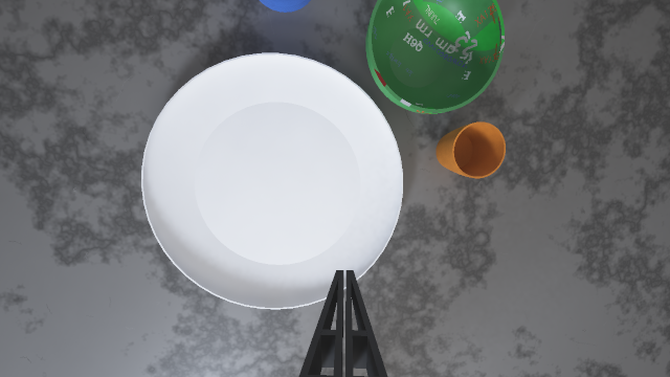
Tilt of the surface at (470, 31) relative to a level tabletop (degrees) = 53
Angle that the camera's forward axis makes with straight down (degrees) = 9
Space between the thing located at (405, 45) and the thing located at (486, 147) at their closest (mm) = 16
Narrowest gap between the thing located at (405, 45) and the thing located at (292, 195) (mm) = 11
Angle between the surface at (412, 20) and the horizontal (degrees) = 32
